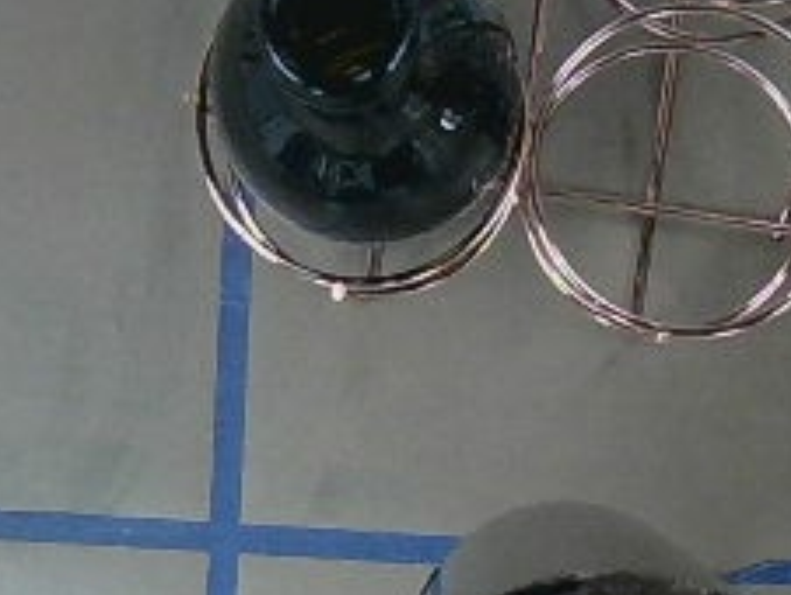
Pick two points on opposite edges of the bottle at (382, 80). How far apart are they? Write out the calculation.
Actual size ≈ 6.7 cm
Endpoints: (221, 131), (512, 40)
Size in the image = √((512 − 221)² + (131 − 40)²) = 305 px
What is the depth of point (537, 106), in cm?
52.3
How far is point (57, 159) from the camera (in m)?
0.521
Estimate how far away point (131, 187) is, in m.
0.523
